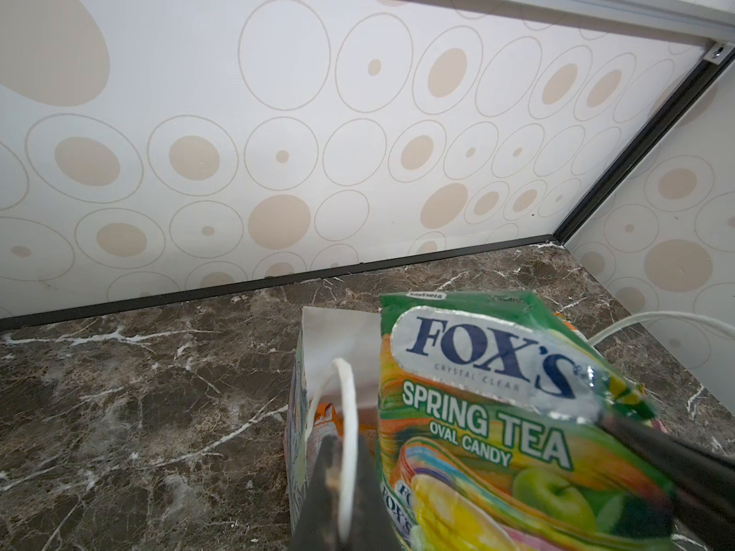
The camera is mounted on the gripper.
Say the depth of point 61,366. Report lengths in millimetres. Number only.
373
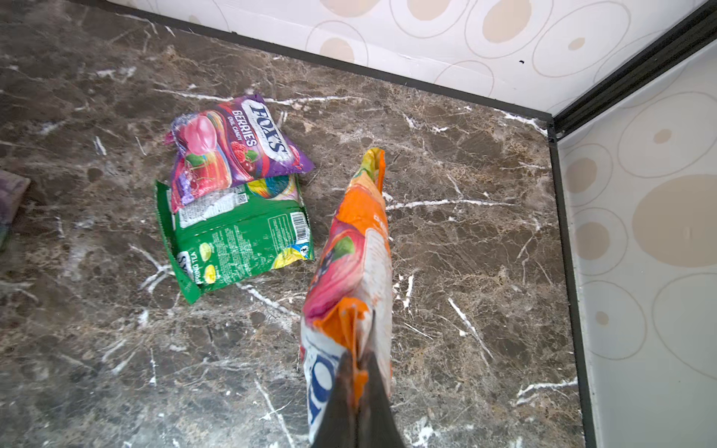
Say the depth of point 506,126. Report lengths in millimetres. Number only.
415
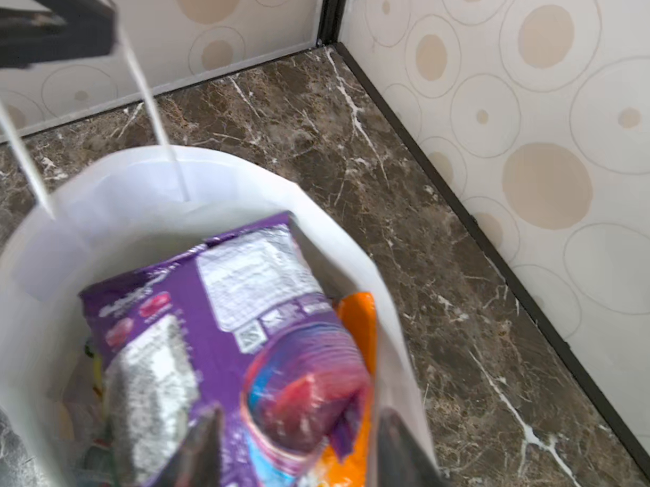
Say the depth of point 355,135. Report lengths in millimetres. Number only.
557
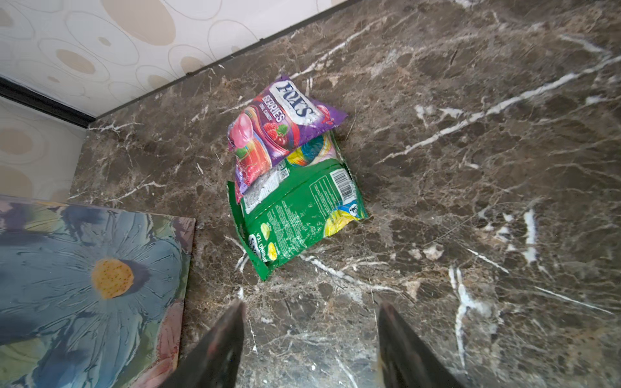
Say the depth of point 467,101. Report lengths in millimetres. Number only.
213
